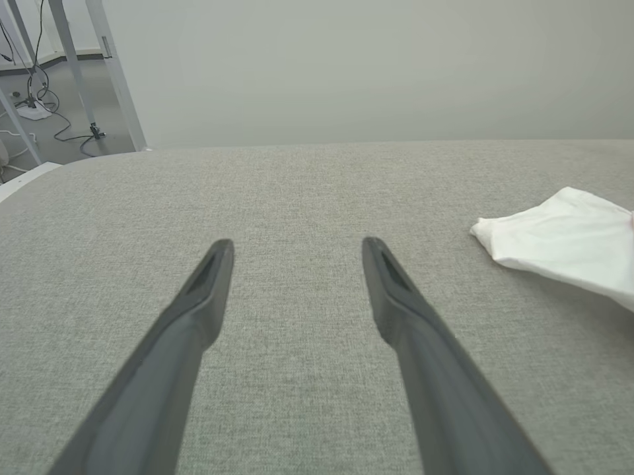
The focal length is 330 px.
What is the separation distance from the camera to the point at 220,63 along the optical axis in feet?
1.674

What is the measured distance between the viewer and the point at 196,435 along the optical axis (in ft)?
0.459

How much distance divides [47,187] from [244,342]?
11.80 inches

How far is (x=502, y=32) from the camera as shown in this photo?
490 millimetres

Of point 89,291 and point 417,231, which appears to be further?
point 417,231

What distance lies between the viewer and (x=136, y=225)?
24.5 centimetres

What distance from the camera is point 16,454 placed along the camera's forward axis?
0.128 m

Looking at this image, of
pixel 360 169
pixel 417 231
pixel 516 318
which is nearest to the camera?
pixel 516 318

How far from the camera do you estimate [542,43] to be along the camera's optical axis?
50.0cm

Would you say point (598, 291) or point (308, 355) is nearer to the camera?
point (308, 355)

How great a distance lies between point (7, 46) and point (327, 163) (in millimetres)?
2445

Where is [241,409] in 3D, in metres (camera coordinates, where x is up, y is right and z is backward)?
(-0.081, -0.035, -0.149)

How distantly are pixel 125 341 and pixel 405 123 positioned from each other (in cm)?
55.6

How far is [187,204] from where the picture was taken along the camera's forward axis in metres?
0.268

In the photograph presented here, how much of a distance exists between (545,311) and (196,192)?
269mm

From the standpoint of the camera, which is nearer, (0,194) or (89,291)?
(89,291)

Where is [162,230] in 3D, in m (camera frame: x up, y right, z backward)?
(0.005, -0.120, -0.239)

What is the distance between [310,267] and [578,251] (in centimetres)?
17.8

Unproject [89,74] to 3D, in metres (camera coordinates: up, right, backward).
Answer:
(1.052, -1.462, -1.869)

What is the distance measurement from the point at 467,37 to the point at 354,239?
45.0 centimetres

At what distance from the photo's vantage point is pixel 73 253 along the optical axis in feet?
0.724

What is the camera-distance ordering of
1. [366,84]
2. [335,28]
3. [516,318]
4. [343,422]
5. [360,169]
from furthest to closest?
[366,84]
[335,28]
[360,169]
[516,318]
[343,422]

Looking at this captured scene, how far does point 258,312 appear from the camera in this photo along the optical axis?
7.36 inches
